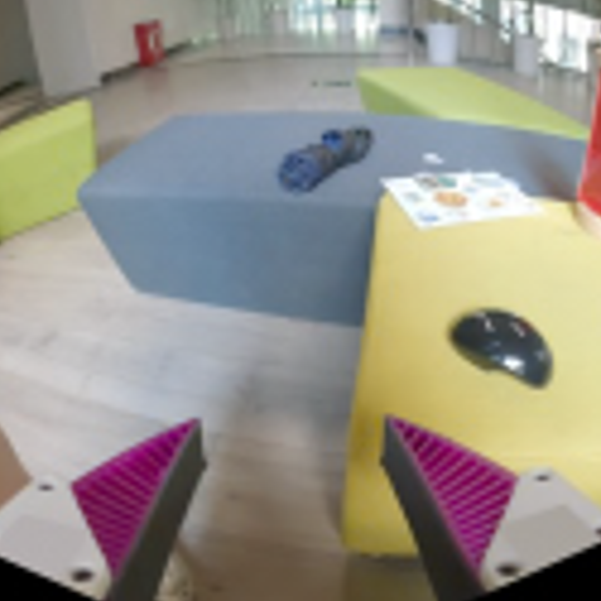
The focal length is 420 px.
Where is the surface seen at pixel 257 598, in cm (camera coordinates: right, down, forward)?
(-6.2, 47.7, 53.6)

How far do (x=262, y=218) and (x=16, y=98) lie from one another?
645.4 centimetres

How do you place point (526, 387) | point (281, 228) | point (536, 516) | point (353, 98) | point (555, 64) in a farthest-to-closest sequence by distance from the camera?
point (555, 64) > point (353, 98) > point (281, 228) > point (526, 387) > point (536, 516)

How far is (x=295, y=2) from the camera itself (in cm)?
507.7

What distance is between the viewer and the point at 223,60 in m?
4.256

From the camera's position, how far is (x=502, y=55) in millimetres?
3852

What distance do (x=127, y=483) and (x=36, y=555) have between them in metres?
0.042

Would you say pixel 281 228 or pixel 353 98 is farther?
pixel 353 98

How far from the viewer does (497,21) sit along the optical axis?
3.666 metres

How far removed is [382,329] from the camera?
39.4cm

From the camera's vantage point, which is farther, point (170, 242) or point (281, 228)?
point (170, 242)

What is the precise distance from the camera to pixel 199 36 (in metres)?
5.567

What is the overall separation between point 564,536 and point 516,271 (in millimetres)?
420

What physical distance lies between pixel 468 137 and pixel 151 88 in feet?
11.668

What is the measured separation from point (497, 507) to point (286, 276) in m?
0.796

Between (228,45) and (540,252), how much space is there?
19.998ft

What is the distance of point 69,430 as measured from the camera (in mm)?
785

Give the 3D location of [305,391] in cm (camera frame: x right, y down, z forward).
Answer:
(1.1, 18.8, 85.1)

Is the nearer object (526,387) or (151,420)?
(526,387)

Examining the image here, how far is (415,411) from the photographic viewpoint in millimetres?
322

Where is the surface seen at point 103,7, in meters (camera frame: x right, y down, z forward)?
(-2.331, -3.416, 3.656)

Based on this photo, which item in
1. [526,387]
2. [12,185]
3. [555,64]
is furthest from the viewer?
[555,64]

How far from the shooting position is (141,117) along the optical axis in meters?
2.685
